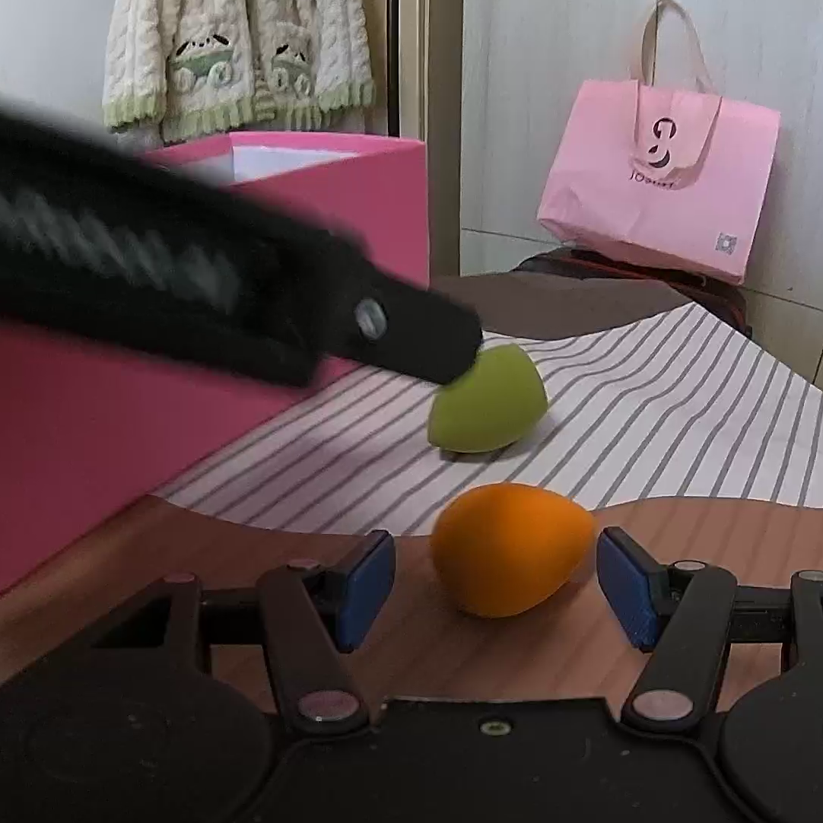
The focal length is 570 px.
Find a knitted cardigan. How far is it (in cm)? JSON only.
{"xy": [226, 33], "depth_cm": 77.2}
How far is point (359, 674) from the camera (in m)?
0.15
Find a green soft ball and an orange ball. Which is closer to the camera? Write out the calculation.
Green soft ball: pixel (492, 407), depth ≈ 22.0 cm
Orange ball: pixel (505, 544), depth ≈ 15.5 cm
Compare the depths: 15.5 < 22.0
Answer: orange ball
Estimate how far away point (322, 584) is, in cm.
9.8
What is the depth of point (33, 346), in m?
0.14
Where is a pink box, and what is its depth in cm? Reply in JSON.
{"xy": [69, 427], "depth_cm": 16.3}
